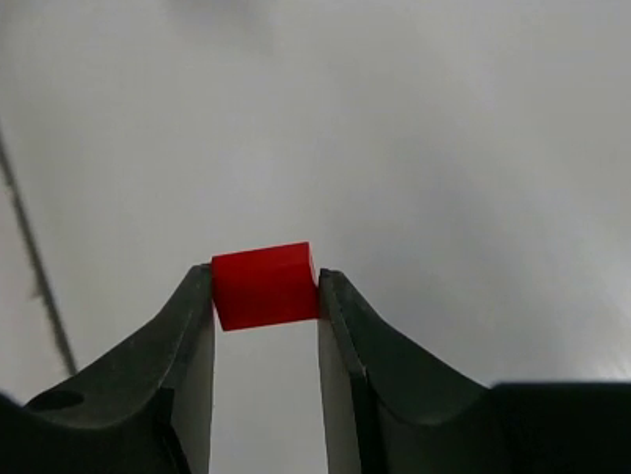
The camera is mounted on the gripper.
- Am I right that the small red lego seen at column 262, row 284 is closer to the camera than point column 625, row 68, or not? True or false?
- true
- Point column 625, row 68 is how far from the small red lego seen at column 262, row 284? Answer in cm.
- ~28.6 centimetres
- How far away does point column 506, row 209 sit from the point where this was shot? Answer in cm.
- ~34.9 centimetres
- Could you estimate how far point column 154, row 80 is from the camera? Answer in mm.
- ~458 millimetres
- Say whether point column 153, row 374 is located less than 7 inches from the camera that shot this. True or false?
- true
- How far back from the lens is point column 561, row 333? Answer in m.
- ~0.331 metres
